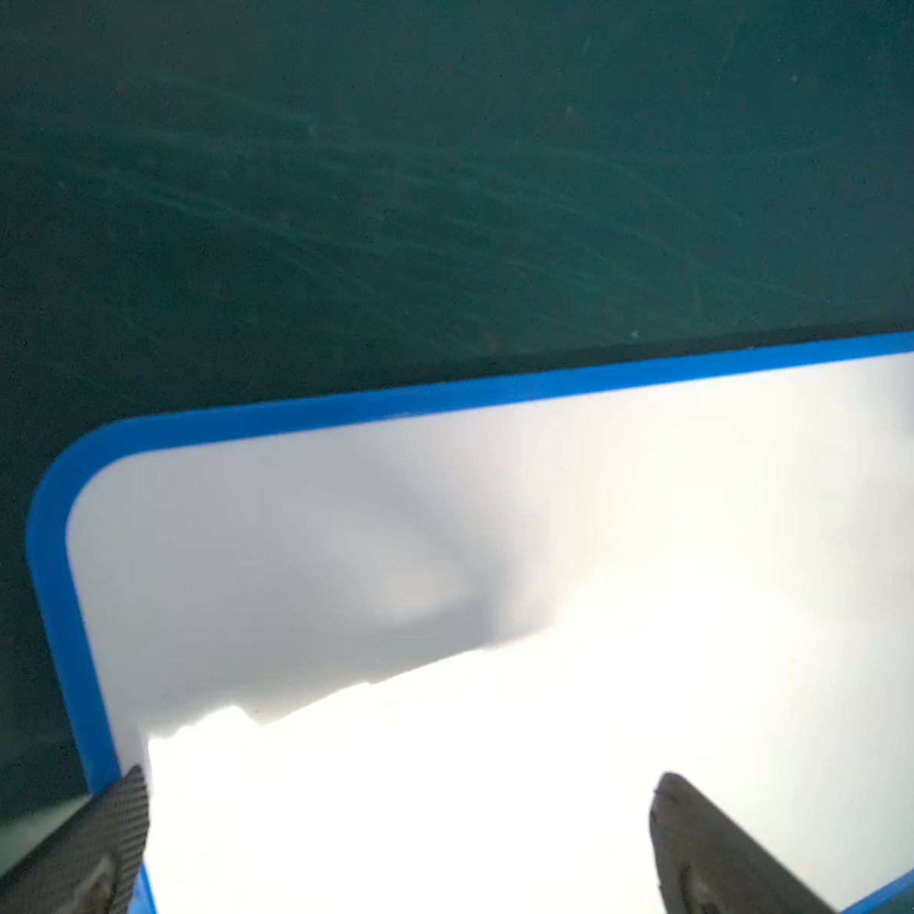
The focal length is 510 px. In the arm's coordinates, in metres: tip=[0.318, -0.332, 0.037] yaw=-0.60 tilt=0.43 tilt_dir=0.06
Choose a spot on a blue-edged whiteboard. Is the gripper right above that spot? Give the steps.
Blue-edged whiteboard: pixel (412, 614)
Spot straight below the gripper: (361, 697)
Gap right in the image ~ 0.012 m
Gap up in the image ~ 0.018 m
Image right, in the arm's axes = (cos(yaw), sin(yaw)) = (cos(-0.60), sin(-0.60)) = (0.825, -0.565)
Image up, in the arm's axes = (-sin(yaw), cos(yaw)) = (0.565, 0.825)
Move = gap right * image right + gap up * image up = 0.012 * (0.825, -0.565) + 0.018 * (0.565, 0.825) = (0.020, 0.008) m
New position = tip + move = (0.318, -0.332) + (0.020, 0.008) = (0.338, -0.324) m
Distance to move = sqrt(0.020**2 + 0.008**2) = 0.022 m
Lined up (within 0.02 m)? 0.022 >= 0.02, so no
